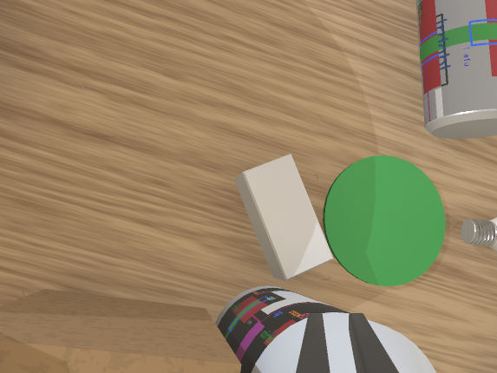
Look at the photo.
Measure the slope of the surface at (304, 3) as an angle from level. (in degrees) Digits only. 0
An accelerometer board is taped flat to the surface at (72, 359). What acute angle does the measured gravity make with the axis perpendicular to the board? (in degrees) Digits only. 0
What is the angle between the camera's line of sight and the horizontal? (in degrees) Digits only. 78
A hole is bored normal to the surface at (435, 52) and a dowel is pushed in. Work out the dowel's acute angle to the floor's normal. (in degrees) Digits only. 75
